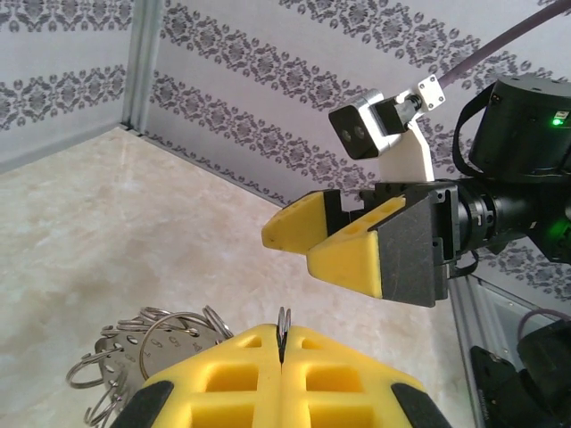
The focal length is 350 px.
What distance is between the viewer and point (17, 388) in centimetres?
29.4

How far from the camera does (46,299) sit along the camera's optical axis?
363mm

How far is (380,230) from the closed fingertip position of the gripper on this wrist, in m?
0.095

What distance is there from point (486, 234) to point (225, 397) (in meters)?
0.239

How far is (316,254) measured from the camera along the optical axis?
0.604 feet

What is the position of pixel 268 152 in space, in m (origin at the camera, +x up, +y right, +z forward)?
(0.133, -0.022, 0.720)

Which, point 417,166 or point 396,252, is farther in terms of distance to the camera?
point 417,166

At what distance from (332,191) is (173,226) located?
30.9cm

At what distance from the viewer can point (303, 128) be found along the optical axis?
2.225 ft

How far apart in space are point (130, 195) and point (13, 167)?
0.172 m

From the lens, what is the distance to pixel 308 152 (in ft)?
2.286

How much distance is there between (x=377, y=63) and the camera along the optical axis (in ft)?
1.936

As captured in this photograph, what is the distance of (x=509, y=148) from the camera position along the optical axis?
226 mm

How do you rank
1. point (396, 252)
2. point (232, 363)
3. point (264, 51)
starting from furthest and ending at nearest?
point (264, 51), point (396, 252), point (232, 363)

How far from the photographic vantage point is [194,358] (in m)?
0.074

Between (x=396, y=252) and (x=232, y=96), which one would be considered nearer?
(x=396, y=252)

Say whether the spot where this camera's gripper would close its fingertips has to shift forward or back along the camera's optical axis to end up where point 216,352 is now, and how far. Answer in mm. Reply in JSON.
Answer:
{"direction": "back", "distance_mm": 18}

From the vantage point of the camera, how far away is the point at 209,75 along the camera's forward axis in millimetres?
682

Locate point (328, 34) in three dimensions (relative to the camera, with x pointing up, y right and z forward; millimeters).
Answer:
(309, 83, 590)

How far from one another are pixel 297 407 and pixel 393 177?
0.696ft

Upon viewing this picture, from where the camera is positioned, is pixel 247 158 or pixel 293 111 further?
pixel 247 158

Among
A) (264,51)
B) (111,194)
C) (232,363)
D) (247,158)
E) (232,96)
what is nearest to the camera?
(232,363)

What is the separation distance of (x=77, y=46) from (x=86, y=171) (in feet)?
0.661

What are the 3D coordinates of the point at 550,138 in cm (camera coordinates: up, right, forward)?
(4.8, 16.7, 21.4)

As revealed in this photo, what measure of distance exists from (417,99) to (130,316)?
35.0 centimetres

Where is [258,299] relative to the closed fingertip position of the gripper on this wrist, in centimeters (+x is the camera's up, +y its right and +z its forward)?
(-7.5, -2.9, 37.2)

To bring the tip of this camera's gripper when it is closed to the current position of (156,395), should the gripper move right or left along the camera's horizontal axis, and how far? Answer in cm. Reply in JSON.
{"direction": "left", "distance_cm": 2.2}
